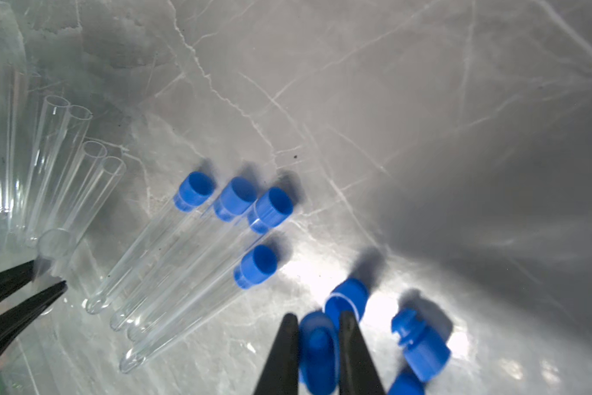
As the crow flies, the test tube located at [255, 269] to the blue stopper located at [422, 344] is 0.075 m.
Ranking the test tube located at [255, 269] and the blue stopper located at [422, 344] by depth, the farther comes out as the test tube.
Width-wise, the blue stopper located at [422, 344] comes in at 0.014 m.
